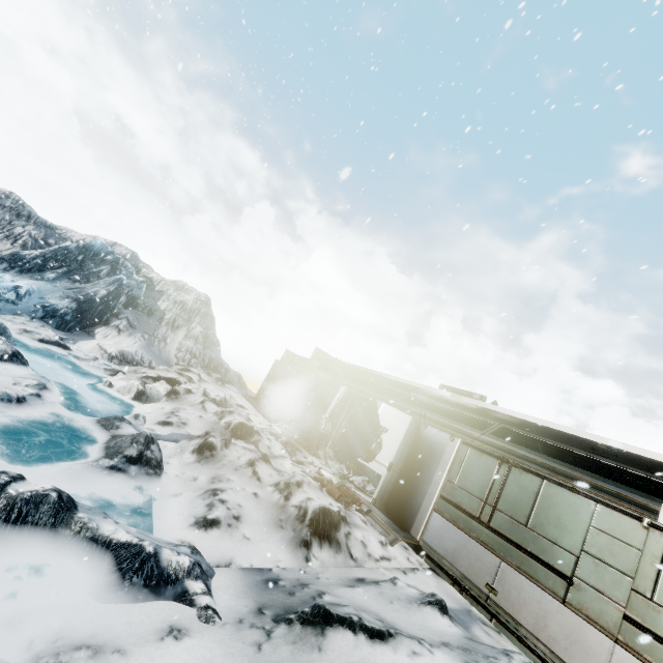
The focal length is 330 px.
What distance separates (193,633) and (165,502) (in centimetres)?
306

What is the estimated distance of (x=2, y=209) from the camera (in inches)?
774

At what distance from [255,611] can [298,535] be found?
2.14 metres

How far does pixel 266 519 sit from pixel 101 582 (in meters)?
2.98

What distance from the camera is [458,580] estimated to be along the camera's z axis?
689 centimetres

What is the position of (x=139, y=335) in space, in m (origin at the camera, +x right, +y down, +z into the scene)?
(-10.88, 0.21, 18.77)

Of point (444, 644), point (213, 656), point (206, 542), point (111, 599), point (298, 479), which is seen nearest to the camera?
point (213, 656)

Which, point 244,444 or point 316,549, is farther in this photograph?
point 244,444

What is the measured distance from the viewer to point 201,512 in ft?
20.1

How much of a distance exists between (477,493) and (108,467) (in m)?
7.71

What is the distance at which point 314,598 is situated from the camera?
4.70 meters

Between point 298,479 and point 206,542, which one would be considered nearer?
point 206,542

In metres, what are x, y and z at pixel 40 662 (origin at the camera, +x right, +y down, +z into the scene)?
(-2.53, 2.88, 2.89)

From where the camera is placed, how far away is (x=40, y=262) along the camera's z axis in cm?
1750

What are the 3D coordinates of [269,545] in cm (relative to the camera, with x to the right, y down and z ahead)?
(-111, 386, 598)

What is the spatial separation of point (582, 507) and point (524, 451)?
6.01 feet

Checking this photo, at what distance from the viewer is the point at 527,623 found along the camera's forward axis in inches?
226

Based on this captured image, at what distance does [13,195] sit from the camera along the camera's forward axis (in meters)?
20.4

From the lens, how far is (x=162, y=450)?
340 inches

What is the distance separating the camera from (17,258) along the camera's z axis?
16828mm

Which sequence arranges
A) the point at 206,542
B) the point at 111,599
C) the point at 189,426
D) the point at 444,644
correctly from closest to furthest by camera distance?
the point at 111,599, the point at 444,644, the point at 206,542, the point at 189,426

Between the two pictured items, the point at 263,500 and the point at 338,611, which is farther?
the point at 263,500

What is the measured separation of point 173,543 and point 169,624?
63.0 inches
